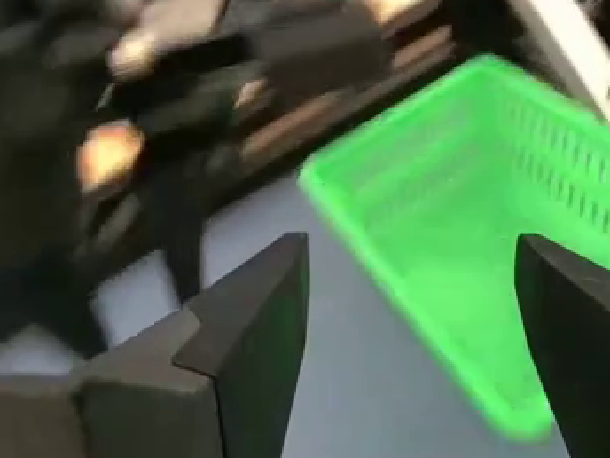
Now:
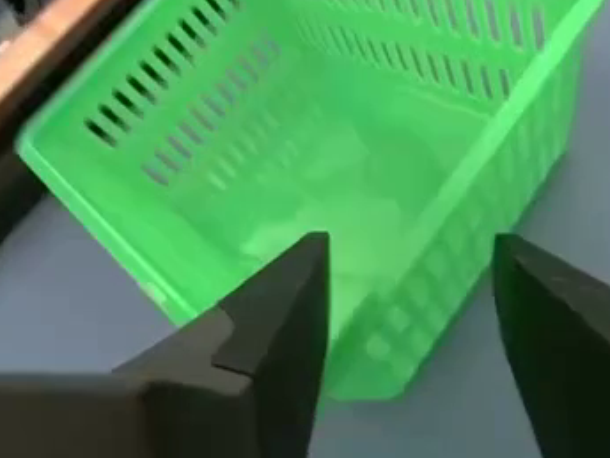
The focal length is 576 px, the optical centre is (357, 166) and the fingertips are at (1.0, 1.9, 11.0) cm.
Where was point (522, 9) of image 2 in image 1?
out of view
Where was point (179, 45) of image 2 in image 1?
[424, 134]
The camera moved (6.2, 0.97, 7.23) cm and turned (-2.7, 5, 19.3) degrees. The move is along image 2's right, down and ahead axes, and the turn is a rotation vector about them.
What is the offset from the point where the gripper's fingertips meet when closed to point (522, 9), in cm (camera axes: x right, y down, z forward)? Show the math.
Same point in image 1: out of view, so can't triangulate
Depth: about 13.1 cm
Right of the camera = (x - centre x) * depth / focal length = (522 - 357) * 13.1 / 576 = 3.8 cm
Down from the camera = (y - centre y) * depth / focal length = (9 - 166) * 13.1 / 576 = -3.6 cm
Offset = (right, down, depth) - fingertips = (3.8, -3.6, 13.1) - (1.0, 1.9, 11.0) = (2.8, -5.5, 2.1) cm
Would closing now pinch that exact spot? no
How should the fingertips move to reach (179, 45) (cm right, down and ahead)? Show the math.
Same point in image 1: (424, 134)
Lens distortion: small
With the camera's turn undone = (424, 134) rotated by (2.7, -5, -19.3) degrees = (356, 95)
Disparity in x = 356 - 179 = 177 px
Pixels from centre = 356 - 357 = -1 px
Depth = (focal length * move right - pixels from centre * move ahead) / disparity = (576 * 6.2 - (-1) * 7.23) / 177 = (3571.2 - (-7.23)) / 177 = 3578.43 / 177 = 20.2 cm
Right of the camera = (x - centre x) * depth / focal length = (179 - 357) * 20.2 / 576 = -6.2 cm
Down from the camera = (y - centre y) * depth / focal length = (45 - 166) * 20.2 / 576 = -4.2 cm
Offset = (right, down, depth) - fingertips = (-6.2, -4.2, 20.2) - (1.0, 1.9, 11.0) = (-7.2, -6.1, 9.2) cm
Would closing now pinch that exact spot? no
